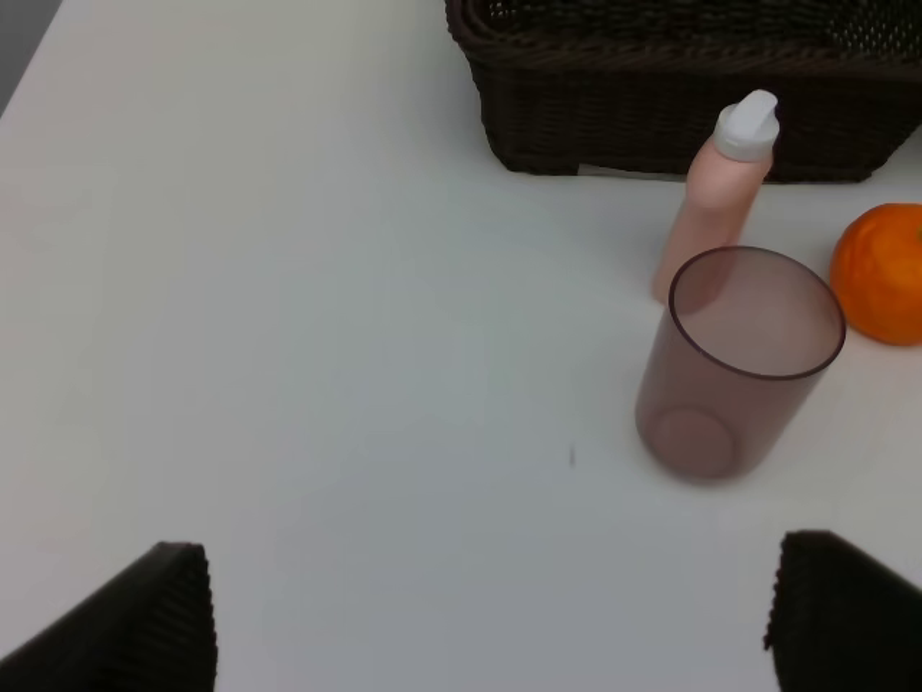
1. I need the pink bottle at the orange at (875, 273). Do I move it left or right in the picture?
right
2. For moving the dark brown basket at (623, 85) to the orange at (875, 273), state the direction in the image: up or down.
down
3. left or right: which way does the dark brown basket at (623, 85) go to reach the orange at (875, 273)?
right
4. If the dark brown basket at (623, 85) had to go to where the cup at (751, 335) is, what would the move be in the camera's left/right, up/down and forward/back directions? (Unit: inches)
1.6 inches right; 5.2 inches down; 3.1 inches back
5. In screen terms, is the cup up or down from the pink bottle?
down
